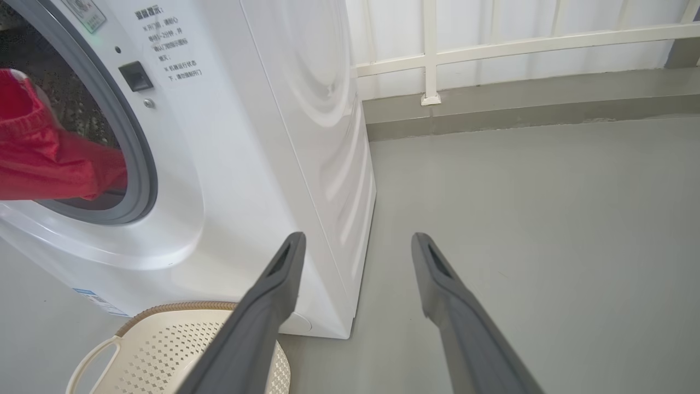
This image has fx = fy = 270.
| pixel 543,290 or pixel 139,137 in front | pixel 139,137 |
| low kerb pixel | 519,106 |
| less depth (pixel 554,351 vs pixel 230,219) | pixel 230,219 |
